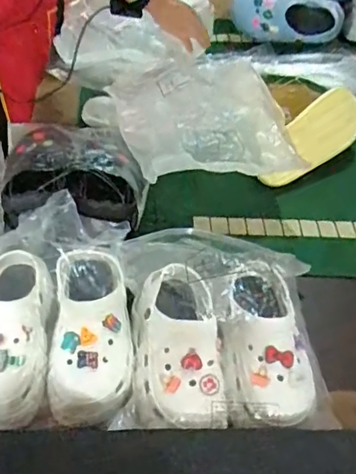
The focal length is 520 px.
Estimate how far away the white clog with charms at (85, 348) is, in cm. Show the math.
Edges: (90, 249), (90, 424)
True size ≈ 23.6 cm
Size in the image = 424 - 249 = 175 px
Depth = focal length * true size / size in the image = 520 * 23.6 / 175 = 70.1 cm
